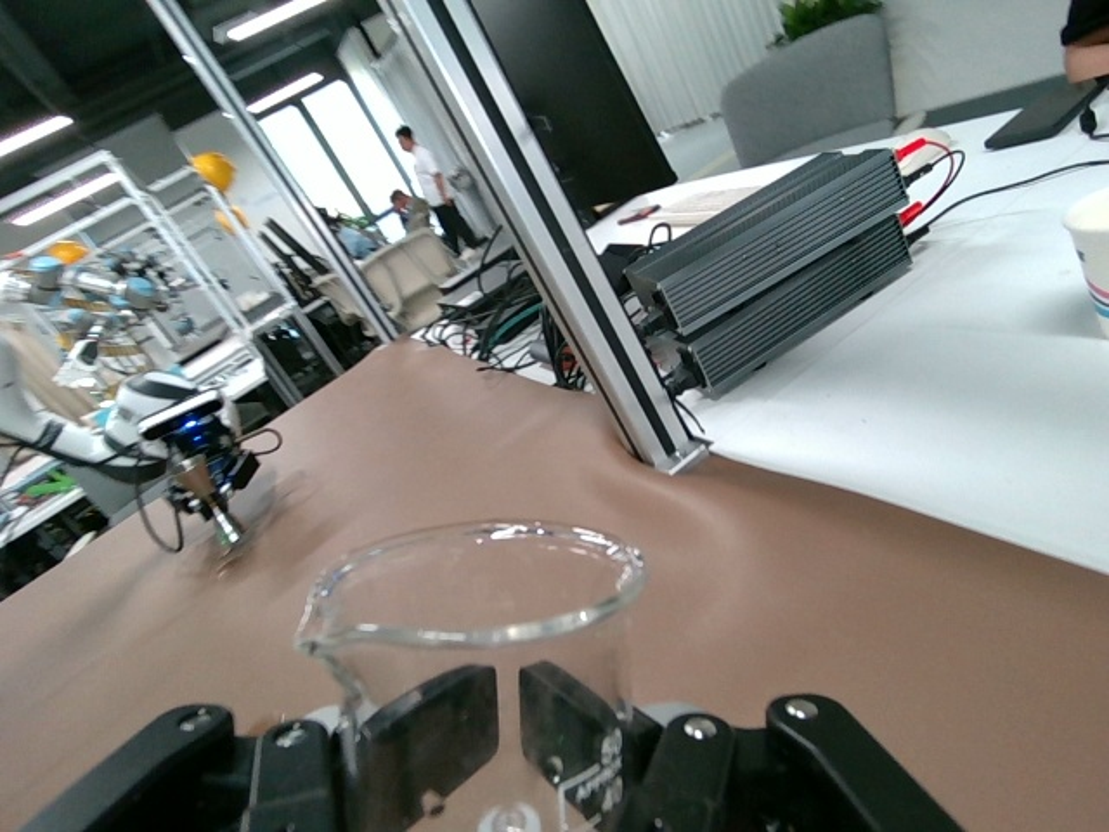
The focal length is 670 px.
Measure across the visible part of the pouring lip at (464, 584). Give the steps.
Actual size ≈ 6.6 cm
Endpoints: (310, 591), (644, 578)
Size in pixels = sqrt((644 - 310)^2 + (591 - 578)^2) = 334 px
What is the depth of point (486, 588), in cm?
14.9
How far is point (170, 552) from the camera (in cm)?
106.2
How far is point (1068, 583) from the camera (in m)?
0.30
